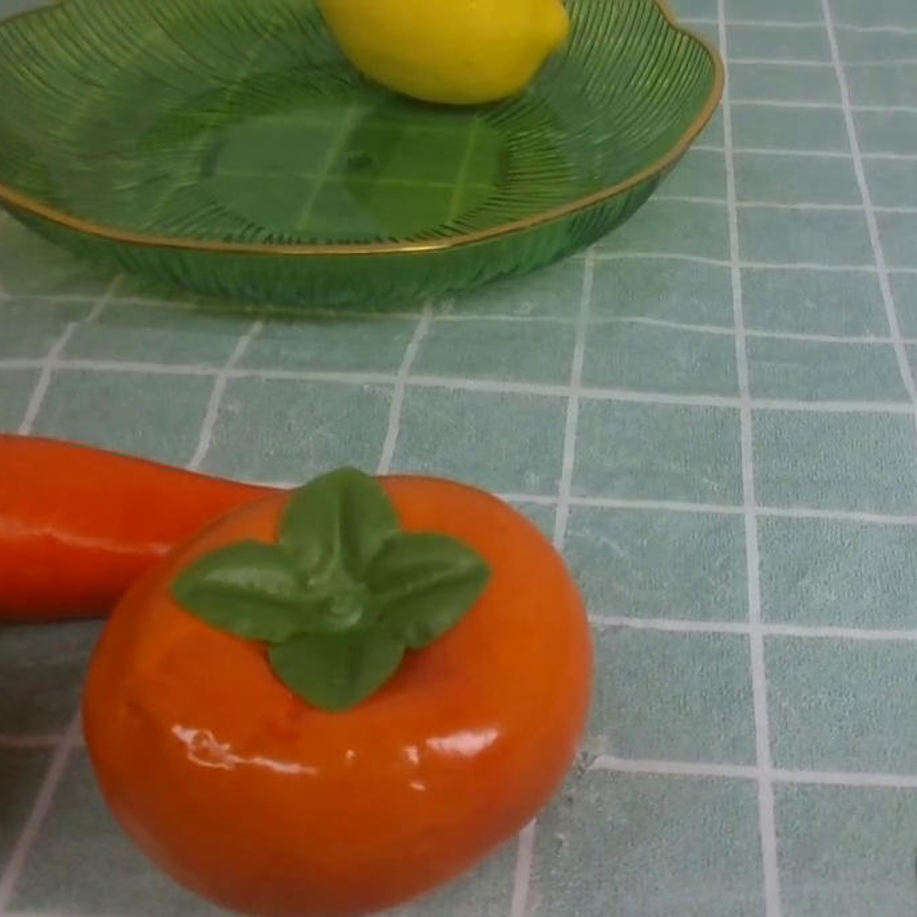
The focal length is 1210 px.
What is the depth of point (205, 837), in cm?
19.1
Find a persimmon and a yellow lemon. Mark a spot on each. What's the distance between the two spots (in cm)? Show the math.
Persimmon: pixel (340, 671), depth ≈ 19.6 cm
Yellow lemon: pixel (453, 51), depth ≈ 43.6 cm
Offset across the image ≈ 19.0 cm
Depth offset = 43.6 - 19.6 = 24.0 cm
Straight-line distance = sqrt(offset across the image^2 + depth offset^2) = sqrt(19.0^2 + 24.0^2) = 30.6 cm
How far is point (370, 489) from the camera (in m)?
0.23
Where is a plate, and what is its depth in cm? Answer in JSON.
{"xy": [173, 131], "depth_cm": 44.0}
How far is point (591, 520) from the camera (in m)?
0.31
